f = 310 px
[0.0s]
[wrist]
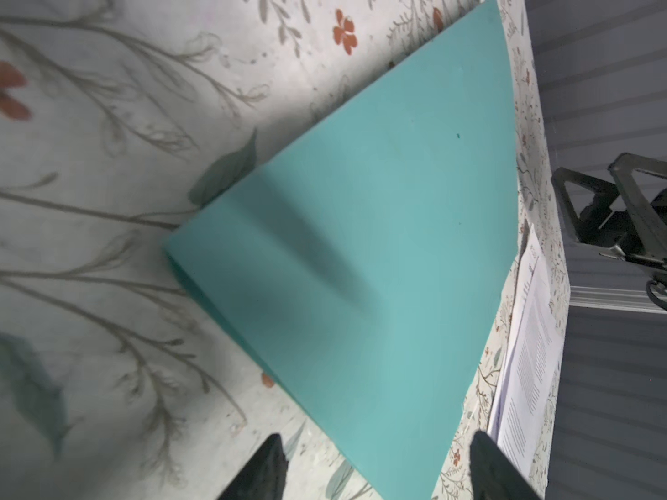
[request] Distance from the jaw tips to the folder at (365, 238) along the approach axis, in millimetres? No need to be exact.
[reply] 69 mm.
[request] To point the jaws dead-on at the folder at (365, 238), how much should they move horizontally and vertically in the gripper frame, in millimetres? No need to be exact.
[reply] Left 3 mm and up 39 mm.
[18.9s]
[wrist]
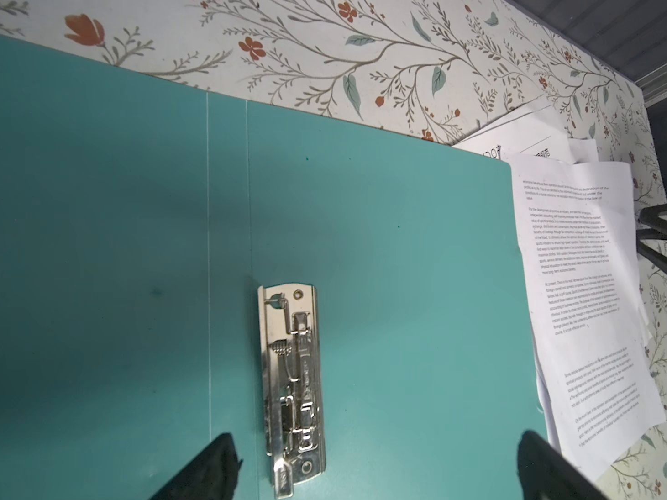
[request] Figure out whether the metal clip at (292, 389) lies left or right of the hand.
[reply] Left.
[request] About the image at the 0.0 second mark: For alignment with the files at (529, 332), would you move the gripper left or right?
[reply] Right.
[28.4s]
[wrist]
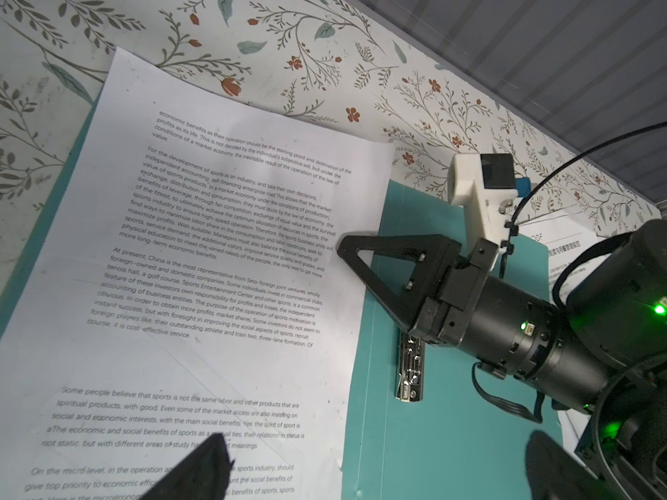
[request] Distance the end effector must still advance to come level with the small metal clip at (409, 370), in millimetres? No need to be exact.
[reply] 149 mm.
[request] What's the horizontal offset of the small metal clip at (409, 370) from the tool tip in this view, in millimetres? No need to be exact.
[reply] Right 32 mm.
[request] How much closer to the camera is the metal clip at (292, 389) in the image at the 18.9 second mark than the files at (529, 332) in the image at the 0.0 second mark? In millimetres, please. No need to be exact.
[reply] 292 mm.
